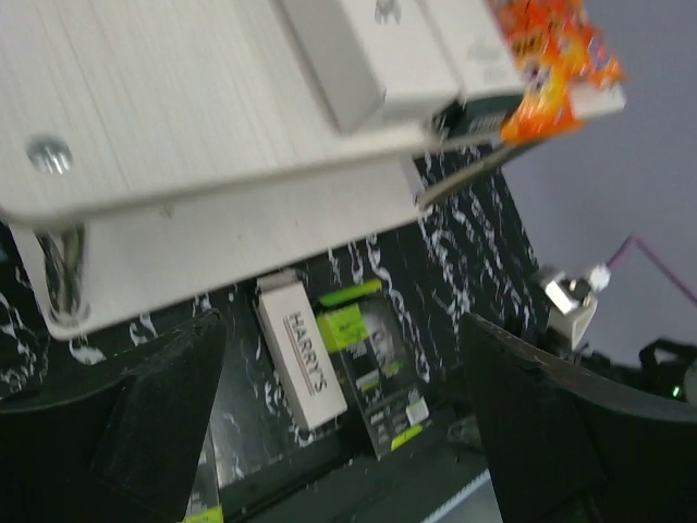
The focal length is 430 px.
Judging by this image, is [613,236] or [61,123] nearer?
[61,123]

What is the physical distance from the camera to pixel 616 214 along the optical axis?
30.52 inches

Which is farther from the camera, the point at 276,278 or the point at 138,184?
the point at 276,278

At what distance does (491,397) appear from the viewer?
0.385ft

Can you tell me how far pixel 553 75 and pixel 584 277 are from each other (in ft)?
0.60

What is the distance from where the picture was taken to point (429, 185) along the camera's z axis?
0.75 m

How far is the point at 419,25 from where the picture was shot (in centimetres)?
20.4

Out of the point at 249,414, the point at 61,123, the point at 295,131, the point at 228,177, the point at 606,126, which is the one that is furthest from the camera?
the point at 606,126

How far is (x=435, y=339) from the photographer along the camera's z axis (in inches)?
26.11

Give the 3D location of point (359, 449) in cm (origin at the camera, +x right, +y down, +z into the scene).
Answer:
(1.3, 23.7, 54.6)

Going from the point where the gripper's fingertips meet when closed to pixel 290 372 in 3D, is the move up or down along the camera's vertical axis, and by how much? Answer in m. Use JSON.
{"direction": "down", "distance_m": 0.104}

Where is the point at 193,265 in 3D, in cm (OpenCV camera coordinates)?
(-16.1, 0.0, 43.4)

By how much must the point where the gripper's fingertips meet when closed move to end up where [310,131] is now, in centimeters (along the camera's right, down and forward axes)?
(-1.6, -8.1, 4.5)

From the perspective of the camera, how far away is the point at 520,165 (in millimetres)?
900

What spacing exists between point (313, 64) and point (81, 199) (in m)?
0.12

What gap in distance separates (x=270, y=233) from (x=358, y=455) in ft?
0.99

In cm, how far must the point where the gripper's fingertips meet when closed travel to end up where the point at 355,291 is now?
39.0

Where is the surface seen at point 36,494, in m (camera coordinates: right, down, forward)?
(-0.045, 0.033, 0.061)

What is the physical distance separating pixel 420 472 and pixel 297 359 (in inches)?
9.86

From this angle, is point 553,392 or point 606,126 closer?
point 553,392

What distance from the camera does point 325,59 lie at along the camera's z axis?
7.69 inches

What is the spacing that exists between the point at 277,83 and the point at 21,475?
17.4 centimetres

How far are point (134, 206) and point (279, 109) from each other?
0.08 meters

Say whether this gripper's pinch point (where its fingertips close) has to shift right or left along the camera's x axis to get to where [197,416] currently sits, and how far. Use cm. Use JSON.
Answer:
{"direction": "left", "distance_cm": 4.1}

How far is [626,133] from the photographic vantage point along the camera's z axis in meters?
0.74

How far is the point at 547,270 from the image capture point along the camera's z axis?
1.300ft

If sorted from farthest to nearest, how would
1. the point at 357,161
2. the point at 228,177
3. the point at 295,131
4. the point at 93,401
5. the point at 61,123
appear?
1. the point at 357,161
2. the point at 295,131
3. the point at 228,177
4. the point at 61,123
5. the point at 93,401
